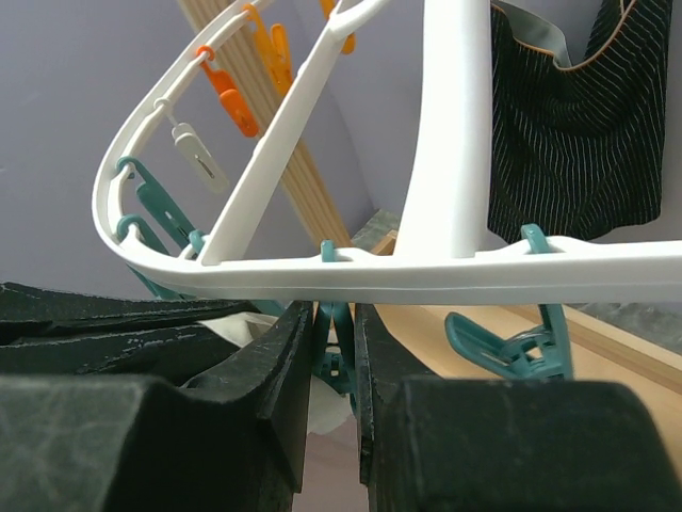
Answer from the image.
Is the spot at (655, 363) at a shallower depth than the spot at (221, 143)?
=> Yes
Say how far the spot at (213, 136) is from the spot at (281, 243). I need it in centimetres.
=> 21.4
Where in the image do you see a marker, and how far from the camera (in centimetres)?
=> Not in view
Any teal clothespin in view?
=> Yes
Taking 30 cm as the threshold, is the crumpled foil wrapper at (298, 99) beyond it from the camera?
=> No crumpled foil wrapper in this image
